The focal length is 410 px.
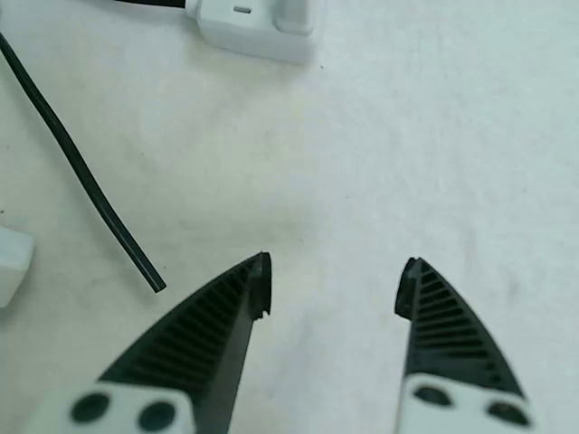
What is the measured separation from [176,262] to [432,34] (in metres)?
0.15

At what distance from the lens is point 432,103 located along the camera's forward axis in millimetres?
178

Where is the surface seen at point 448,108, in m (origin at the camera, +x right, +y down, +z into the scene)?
(0.066, -0.047, 0.178)

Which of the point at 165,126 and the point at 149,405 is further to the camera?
the point at 165,126

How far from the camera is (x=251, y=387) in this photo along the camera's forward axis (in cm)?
17.0

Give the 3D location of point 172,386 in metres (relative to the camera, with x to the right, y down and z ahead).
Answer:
(-0.025, 0.034, 0.081)

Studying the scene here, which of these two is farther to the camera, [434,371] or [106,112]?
[106,112]

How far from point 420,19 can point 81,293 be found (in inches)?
7.40

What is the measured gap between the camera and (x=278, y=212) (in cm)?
17.5

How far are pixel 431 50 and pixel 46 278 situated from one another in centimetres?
19.3

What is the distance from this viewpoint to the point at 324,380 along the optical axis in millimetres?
171

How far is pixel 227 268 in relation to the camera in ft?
0.57

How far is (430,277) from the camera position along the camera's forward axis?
12.0 cm

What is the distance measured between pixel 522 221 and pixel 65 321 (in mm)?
197

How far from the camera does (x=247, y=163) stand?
176mm

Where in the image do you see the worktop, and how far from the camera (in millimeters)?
(434,136), 177 millimeters

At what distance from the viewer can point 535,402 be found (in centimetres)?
16.9

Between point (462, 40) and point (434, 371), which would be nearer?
point (434, 371)
